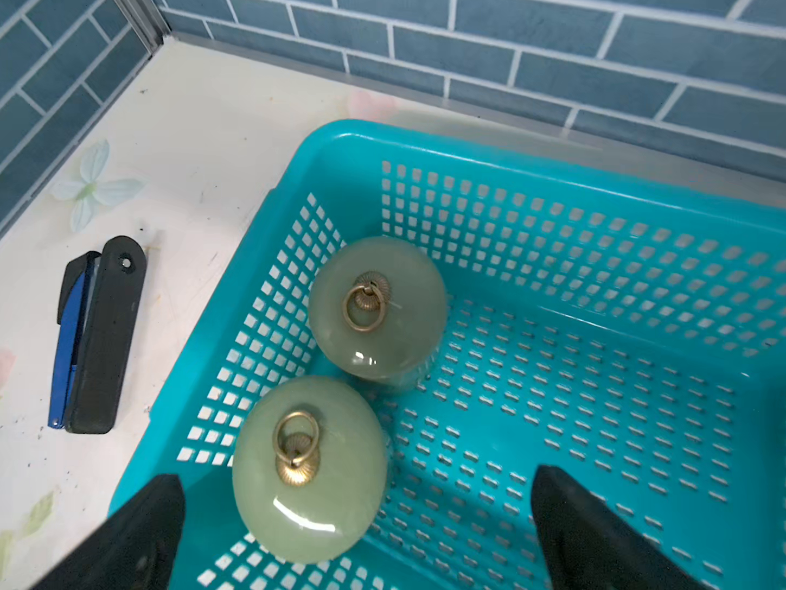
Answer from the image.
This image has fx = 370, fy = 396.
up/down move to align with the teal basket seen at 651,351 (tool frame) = 3 inches down
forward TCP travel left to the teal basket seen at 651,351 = 6 inches
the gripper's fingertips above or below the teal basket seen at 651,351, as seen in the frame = below
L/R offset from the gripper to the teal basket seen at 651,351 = 8 inches right
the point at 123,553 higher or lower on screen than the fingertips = lower
